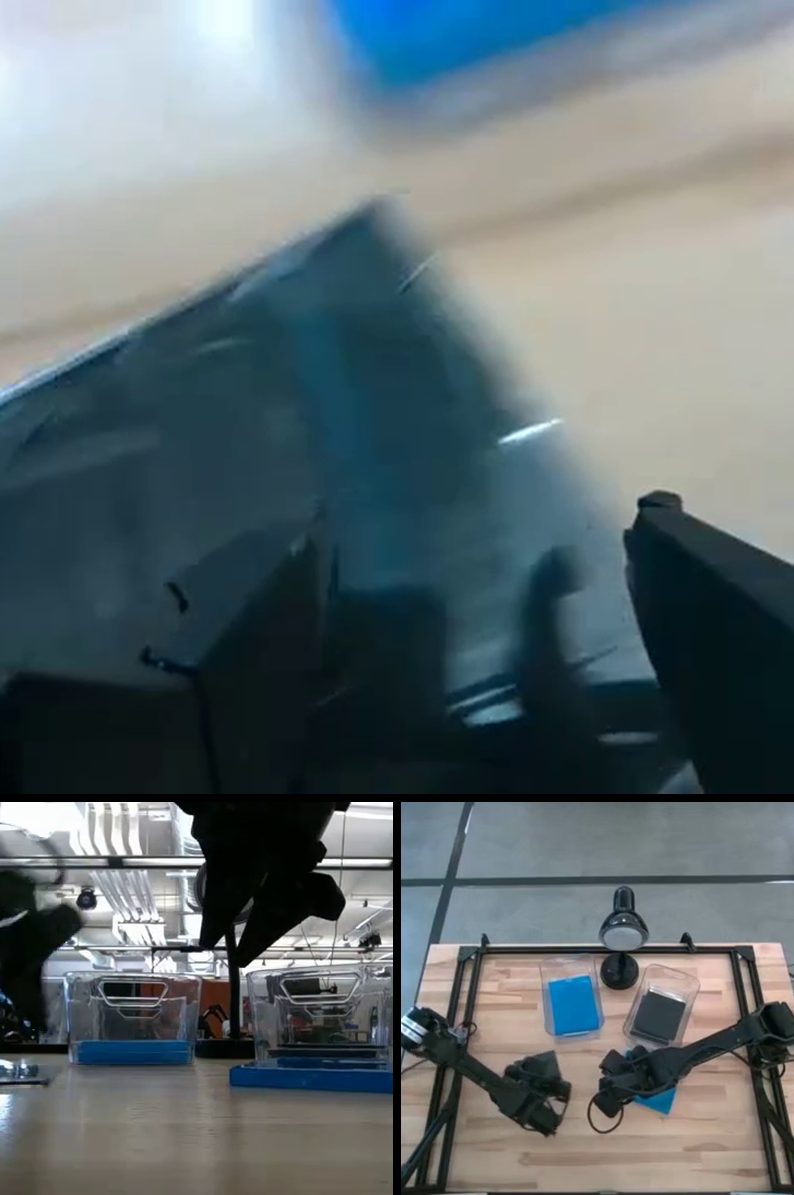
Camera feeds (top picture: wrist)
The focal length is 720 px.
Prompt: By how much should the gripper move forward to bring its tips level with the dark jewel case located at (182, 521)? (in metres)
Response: 0.029 m

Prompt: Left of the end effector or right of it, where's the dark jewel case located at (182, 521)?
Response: left

